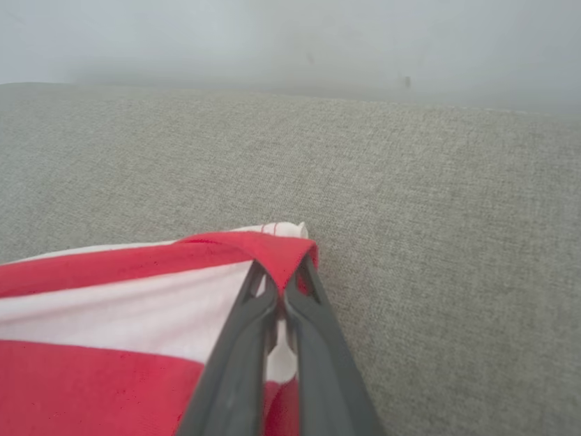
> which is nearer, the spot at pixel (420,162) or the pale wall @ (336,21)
The spot at pixel (420,162).
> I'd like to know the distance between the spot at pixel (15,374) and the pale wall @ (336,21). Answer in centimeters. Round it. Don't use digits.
Thirty-two centimetres.
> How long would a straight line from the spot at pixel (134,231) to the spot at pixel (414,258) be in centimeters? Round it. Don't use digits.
Thirteen centimetres.
